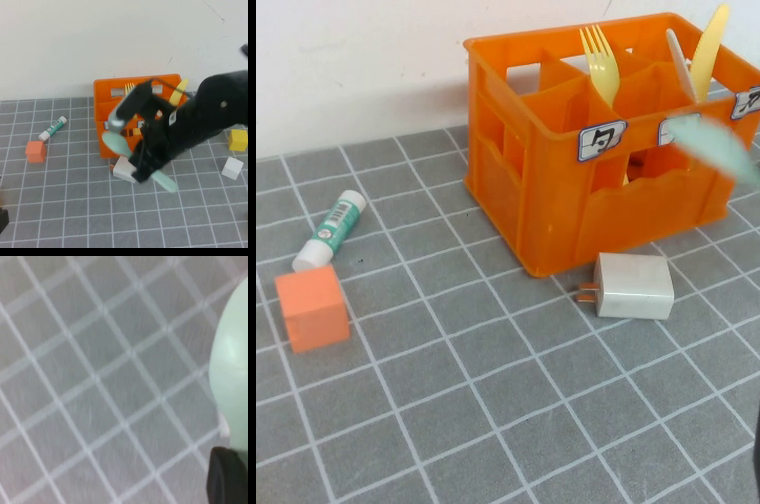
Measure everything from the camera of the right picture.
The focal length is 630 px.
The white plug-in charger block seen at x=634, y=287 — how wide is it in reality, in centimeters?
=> 7.0
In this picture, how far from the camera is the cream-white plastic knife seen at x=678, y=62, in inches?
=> 19.1
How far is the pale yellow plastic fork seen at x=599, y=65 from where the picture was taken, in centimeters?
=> 49.2
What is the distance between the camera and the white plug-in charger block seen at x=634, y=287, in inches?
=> 18.3
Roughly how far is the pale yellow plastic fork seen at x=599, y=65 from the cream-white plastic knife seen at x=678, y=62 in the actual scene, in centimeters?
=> 6.0
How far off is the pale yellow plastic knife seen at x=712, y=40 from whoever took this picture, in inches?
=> 19.3
